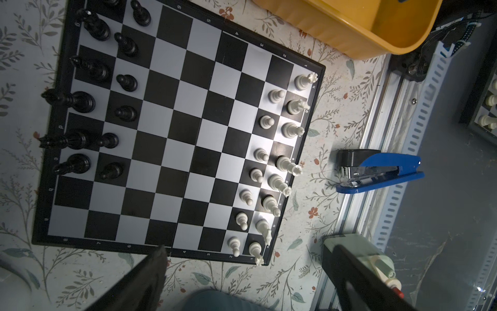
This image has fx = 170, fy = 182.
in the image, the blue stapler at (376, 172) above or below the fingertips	above
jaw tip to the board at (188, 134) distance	15.4 cm
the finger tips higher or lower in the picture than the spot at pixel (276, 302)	higher
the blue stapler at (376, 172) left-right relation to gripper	right
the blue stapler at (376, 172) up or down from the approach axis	down
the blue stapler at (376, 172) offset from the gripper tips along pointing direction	17.1 cm
